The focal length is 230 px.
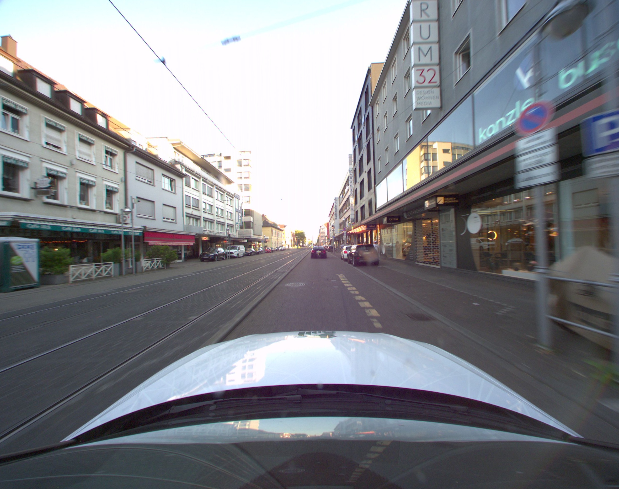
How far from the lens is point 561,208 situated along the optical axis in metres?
6.28

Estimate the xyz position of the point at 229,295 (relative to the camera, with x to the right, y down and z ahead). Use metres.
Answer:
(-2.52, 1.55, 6.89)

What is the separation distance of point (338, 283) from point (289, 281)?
215 cm

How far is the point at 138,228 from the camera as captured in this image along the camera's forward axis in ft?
63.1

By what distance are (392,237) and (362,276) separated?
10126mm

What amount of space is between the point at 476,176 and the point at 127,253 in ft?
64.7

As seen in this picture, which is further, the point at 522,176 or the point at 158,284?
the point at 158,284

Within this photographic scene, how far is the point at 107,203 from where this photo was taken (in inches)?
750

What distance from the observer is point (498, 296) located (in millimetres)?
6047

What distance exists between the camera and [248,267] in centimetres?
1663

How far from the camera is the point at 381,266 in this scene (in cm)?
1496

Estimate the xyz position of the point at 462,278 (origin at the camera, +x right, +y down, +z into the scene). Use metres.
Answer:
(5.73, 1.35, 8.95)

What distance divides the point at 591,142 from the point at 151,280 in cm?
1538

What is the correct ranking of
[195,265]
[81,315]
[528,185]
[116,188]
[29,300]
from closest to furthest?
[528,185], [81,315], [29,300], [116,188], [195,265]

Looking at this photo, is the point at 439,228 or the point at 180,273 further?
the point at 180,273

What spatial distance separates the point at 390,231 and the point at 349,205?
21694 millimetres

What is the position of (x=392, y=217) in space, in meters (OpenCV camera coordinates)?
(5.69, -1.82, 16.71)

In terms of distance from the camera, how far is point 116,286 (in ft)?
33.7

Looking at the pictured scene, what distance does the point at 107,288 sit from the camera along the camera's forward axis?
997 centimetres

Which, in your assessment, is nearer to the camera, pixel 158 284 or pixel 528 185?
pixel 528 185

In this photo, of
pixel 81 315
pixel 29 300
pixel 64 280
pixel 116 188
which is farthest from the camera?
pixel 116 188

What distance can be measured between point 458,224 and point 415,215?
11.0 feet

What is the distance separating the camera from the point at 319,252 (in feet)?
85.8
